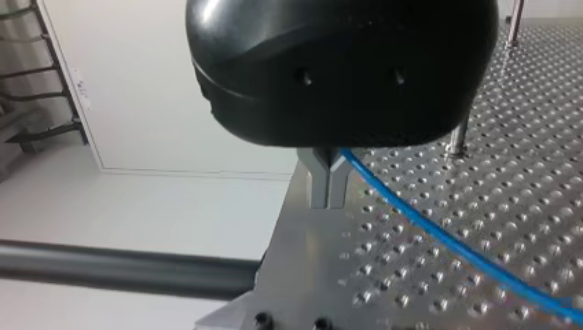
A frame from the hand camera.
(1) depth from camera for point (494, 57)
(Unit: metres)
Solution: Depth: 0.561 m.
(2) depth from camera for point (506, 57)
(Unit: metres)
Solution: Depth: 0.557 m.
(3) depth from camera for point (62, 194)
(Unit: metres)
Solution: Depth: 1.582 m.
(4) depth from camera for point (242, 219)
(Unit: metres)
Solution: Depth: 1.387 m.
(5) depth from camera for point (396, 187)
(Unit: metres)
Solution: Depth: 0.316 m.
